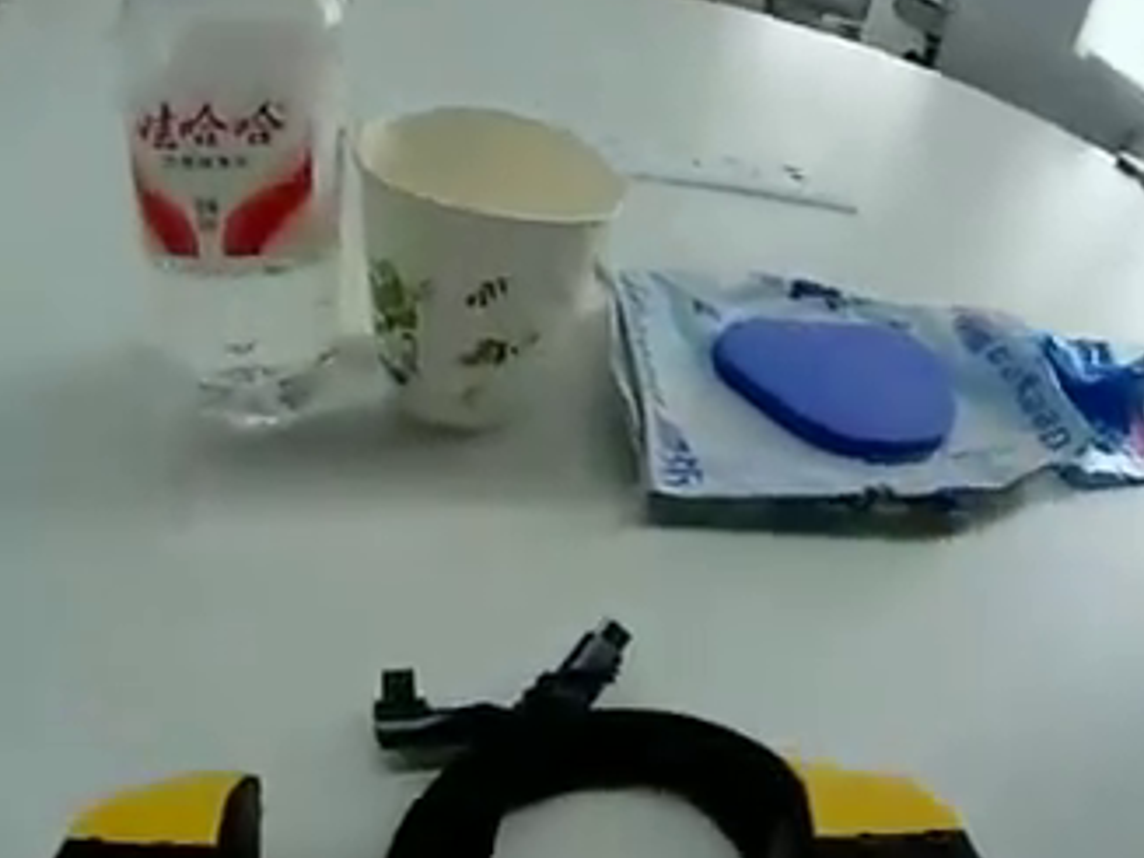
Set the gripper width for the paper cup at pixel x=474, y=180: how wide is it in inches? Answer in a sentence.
The span of the paper cup at pixel x=474, y=180 from edge to edge is 2.3 inches.
